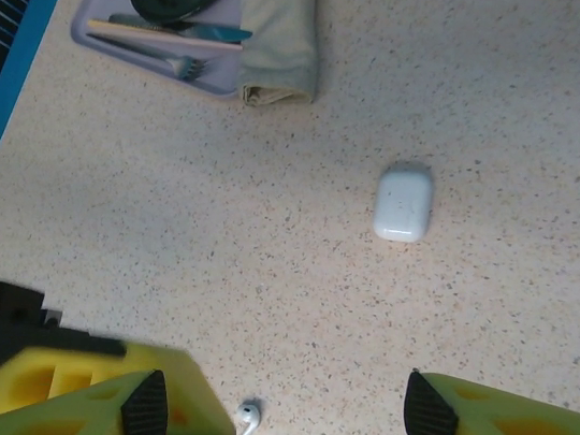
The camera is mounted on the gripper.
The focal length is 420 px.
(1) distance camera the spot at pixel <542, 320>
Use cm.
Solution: 31.0 centimeters.
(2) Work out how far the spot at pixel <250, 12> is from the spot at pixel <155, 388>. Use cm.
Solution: Looks like 44.2 centimeters.
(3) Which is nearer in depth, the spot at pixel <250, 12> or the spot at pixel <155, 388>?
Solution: The spot at pixel <155, 388>, I think.
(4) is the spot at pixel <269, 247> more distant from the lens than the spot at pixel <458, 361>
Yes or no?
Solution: Yes
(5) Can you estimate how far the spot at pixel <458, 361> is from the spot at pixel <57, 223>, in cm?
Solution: I'd say 46.6 centimeters.
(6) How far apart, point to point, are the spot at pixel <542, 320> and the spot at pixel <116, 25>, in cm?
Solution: 56.0 centimeters or so.
